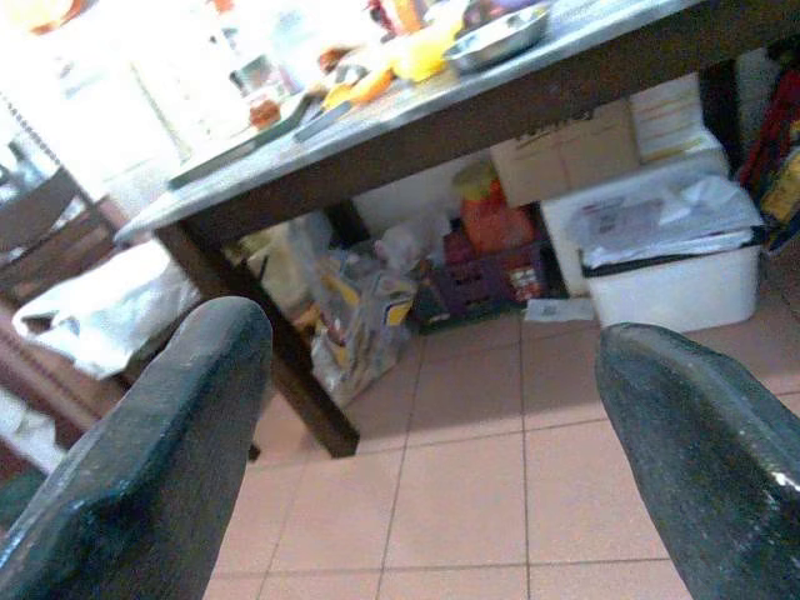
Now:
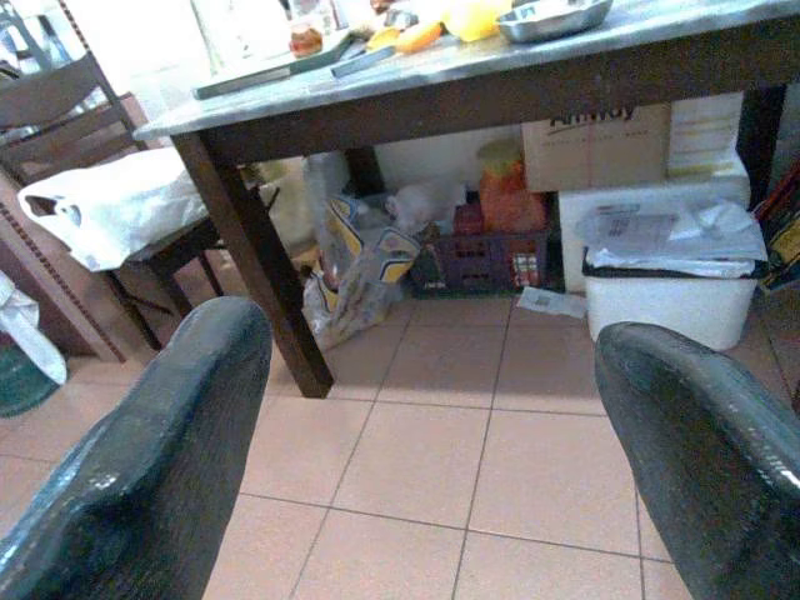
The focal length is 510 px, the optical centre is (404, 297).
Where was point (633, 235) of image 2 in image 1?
[623, 228]
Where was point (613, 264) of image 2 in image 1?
[610, 260]
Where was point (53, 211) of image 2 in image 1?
[50, 327]
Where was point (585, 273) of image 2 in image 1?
[585, 274]
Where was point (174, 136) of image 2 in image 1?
[156, 230]
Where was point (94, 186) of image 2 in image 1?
[86, 294]
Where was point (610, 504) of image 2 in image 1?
hidden
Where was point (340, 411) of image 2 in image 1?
[372, 466]
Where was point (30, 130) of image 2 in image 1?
[16, 253]
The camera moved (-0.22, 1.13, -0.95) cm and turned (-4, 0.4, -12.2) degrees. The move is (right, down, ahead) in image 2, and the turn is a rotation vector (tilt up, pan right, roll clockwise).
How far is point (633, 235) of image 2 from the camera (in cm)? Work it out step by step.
Same point in image 1: (623, 228)
Lens distortion: small
Without the rotation = (623, 228) rotated by (4, -0.4, 12.2) degrees = (634, 240)
Parallax in y = 240 - 235 = 5 px, too small to triangulate
Depth ≈ 97.1 cm
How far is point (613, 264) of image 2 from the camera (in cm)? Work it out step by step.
Same point in image 1: (610, 260)
Lens distortion: small
Without the rotation = (610, 260) rotated by (4, -0.4, 12.2) degrees = (614, 269)
Parallax in y = 269 - 264 = 5 px, too small to triangulate
Depth ≈ 94.2 cm
